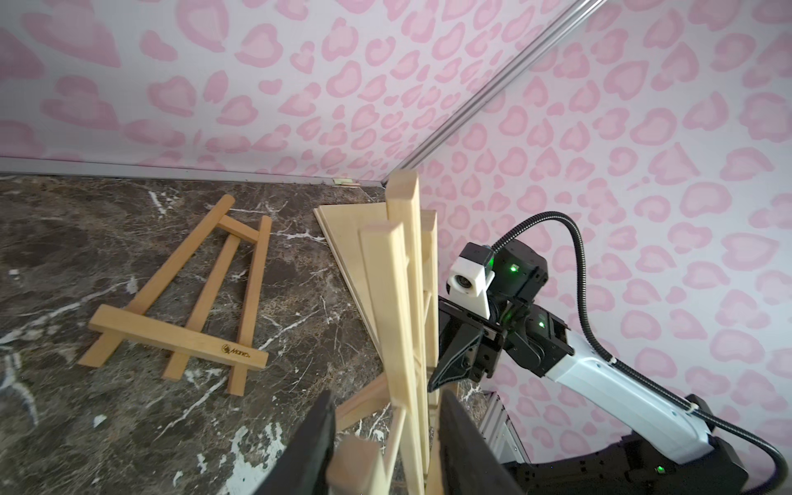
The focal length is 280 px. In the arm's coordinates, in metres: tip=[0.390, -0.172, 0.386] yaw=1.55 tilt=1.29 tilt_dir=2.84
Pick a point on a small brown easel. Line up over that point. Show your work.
Small brown easel: pixel (119, 324)
Going straight down, the gripper lands at: (153, 468)
Gap right in the picture ≈ -0.092 m
Gap up in the picture ≈ 0.112 m
Picture right, in the arm's axes = (cos(yaw), sin(yaw)) = (cos(1.55), sin(1.55)) = (0.021, 1.000)
Picture up, in the arm's axes = (-sin(yaw), cos(yaw)) = (-1.000, 0.021)
Move = gap right · picture right + gap up · picture up = -0.092 · (0.021, 1.000) + 0.112 · (-1.000, 0.021) = (-0.114, -0.090) m
Goal = tip + move = (0.390, -0.172) + (-0.114, -0.090) = (0.276, -0.262) m
Distance to move = √((-0.114)² + (-0.090)²) = 0.145 m
Lined up already (within 0.02 m)? 0.145 ≥ 0.02, so no
